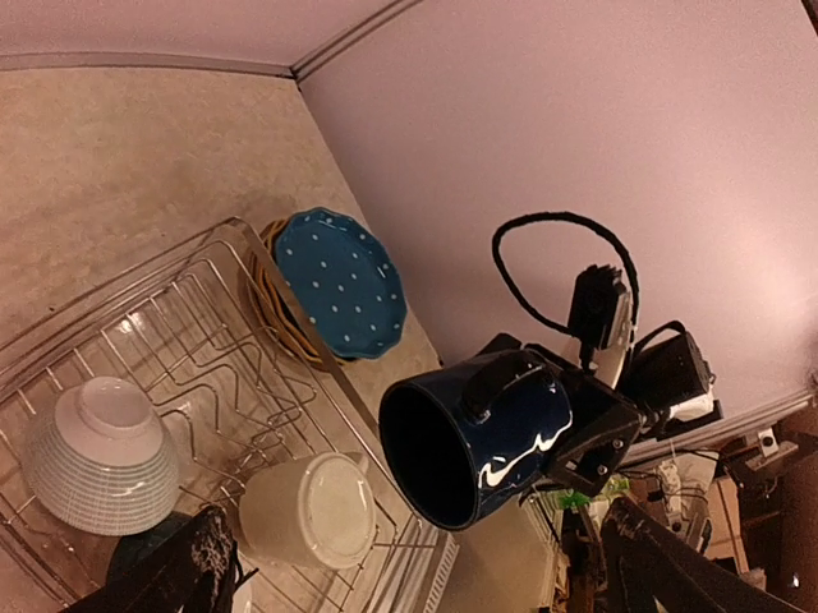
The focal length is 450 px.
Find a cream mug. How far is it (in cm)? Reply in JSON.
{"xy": [308, 507], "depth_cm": 31.4}
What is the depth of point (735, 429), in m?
0.749
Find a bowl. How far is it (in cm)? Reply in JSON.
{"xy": [100, 462], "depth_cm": 19.6}
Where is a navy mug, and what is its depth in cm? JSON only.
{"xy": [469, 428], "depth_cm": 20.8}
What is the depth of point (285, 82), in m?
0.718
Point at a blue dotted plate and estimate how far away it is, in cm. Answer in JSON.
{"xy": [336, 267], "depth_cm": 54.9}
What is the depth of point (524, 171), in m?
0.742
